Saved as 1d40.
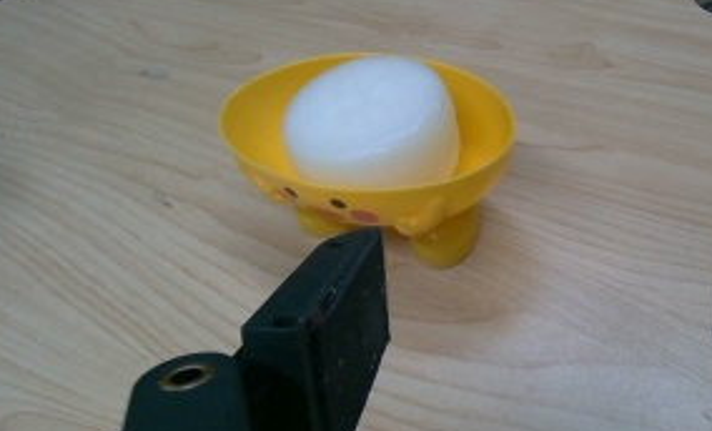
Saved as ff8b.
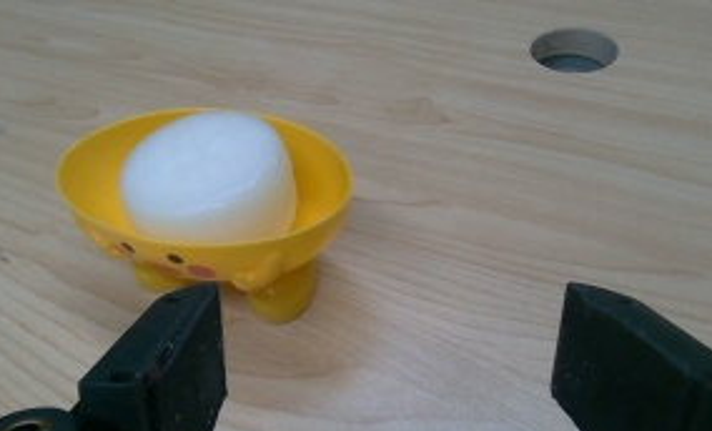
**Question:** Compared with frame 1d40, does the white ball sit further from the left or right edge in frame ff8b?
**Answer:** right

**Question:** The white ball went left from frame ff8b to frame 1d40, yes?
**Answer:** no

